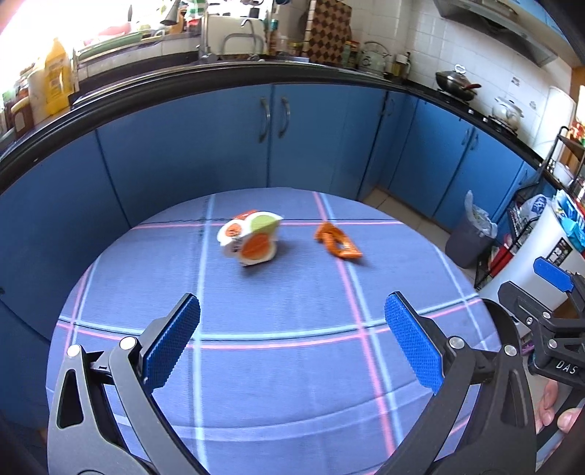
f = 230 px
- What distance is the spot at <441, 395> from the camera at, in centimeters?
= 4.1
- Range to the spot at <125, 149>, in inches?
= 10.6
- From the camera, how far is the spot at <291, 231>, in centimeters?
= 29.0
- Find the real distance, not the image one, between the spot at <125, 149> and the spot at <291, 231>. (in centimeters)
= 29.6
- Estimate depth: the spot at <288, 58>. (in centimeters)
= 75.2
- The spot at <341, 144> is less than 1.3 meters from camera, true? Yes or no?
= Yes
